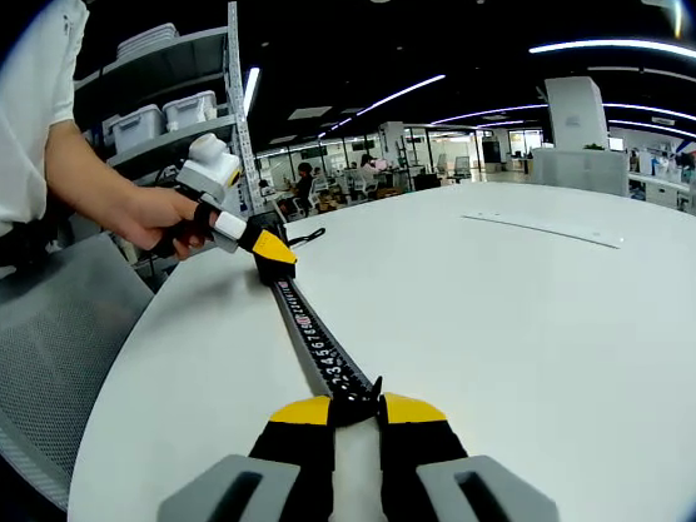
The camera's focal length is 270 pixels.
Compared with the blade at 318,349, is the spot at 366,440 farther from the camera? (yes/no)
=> no
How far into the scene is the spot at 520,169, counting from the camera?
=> 482.6 cm
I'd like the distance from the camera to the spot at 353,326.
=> 20.1 cm
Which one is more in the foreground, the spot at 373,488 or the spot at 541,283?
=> the spot at 373,488
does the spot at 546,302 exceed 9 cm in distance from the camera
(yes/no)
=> yes
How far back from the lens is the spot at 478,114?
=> 482.2 cm
